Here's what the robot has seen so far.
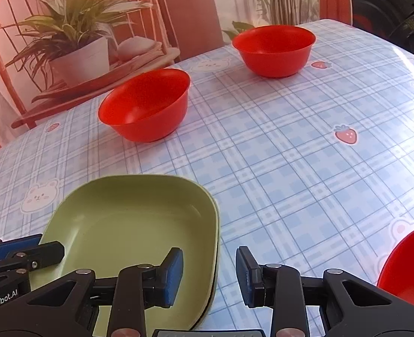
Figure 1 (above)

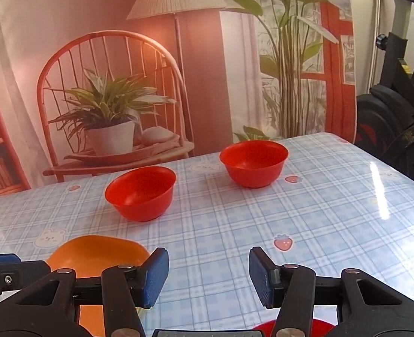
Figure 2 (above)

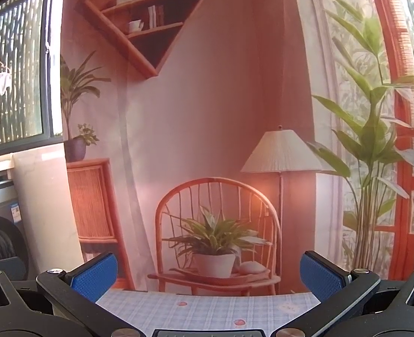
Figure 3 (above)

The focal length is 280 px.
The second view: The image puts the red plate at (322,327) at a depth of 0.187 m.
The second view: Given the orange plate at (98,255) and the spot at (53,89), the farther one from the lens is the spot at (53,89).
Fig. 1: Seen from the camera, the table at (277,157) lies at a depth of 0.274 m.
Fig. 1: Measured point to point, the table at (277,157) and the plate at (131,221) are 0.154 m apart.
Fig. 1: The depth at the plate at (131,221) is 0.211 m.
